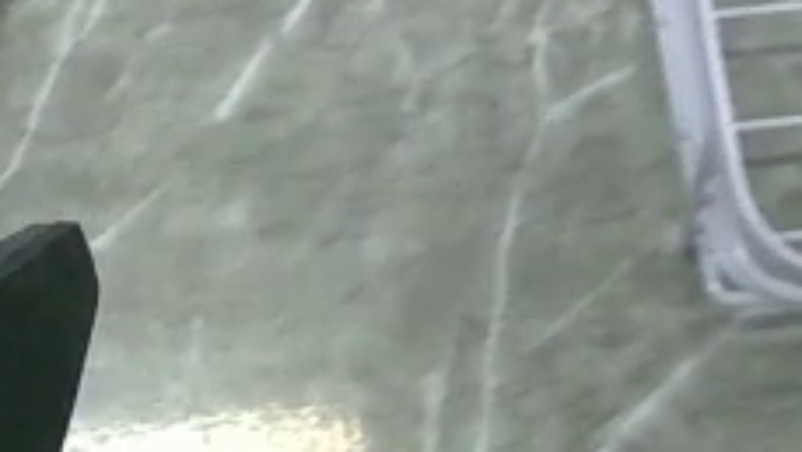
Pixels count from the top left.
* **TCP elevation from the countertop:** 191 mm
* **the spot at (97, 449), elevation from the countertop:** 0 mm
